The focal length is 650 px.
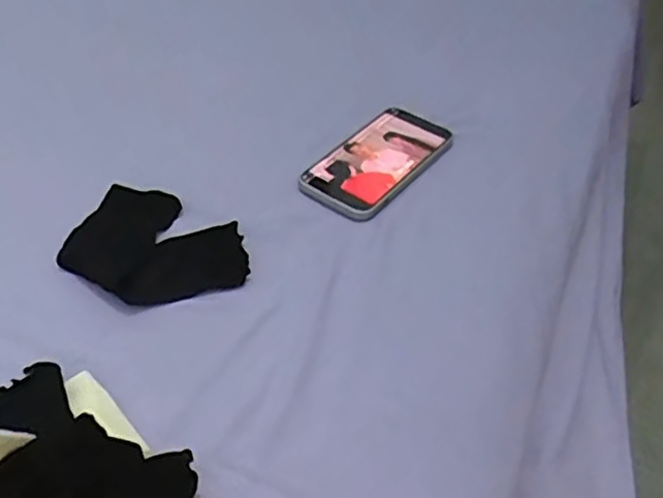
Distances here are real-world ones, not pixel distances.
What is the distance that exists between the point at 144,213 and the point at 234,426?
0.221 meters

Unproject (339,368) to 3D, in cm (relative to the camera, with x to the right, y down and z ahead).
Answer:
(0.5, 8.0, 43.6)

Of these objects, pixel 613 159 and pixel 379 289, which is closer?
pixel 379 289

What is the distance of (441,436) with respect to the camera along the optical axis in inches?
17.32

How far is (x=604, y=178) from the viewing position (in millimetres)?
657

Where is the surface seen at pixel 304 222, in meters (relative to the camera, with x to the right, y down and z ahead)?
(-0.023, -0.022, 0.552)

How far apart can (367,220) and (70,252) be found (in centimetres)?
24.0

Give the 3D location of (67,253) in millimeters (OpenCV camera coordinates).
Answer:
(-205, 4, 506)

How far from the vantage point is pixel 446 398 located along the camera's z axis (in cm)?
46.0

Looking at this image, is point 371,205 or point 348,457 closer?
point 348,457

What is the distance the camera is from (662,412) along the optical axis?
1.013m

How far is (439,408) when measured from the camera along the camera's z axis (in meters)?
0.452

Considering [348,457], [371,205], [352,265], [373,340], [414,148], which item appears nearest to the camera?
[348,457]

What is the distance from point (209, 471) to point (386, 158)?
1.089 ft

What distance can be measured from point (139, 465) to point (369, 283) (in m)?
0.212

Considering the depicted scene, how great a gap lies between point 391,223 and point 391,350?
0.419 feet

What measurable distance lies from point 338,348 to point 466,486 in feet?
0.408

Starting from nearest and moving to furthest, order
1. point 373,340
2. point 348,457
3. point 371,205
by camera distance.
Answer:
point 348,457, point 373,340, point 371,205

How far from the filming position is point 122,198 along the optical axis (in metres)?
0.557

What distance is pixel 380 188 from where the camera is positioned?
0.581 m

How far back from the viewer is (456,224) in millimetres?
543

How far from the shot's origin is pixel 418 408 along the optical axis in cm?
44.3

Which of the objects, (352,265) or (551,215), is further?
(551,215)
